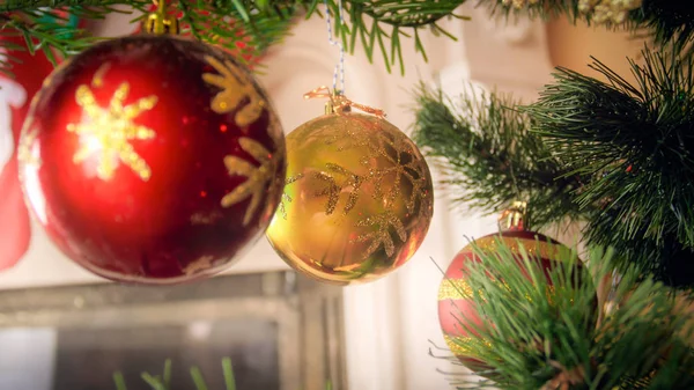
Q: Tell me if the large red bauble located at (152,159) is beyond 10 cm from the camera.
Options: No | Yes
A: Yes
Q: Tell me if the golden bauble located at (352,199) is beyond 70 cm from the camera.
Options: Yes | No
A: No
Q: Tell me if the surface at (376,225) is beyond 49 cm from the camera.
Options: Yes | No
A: No
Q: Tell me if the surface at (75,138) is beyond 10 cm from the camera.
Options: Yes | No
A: Yes
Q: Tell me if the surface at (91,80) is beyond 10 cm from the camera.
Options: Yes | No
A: Yes
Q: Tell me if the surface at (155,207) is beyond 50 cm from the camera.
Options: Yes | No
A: No
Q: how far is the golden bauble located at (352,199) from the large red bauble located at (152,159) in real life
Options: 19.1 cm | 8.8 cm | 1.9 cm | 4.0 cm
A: 8.8 cm
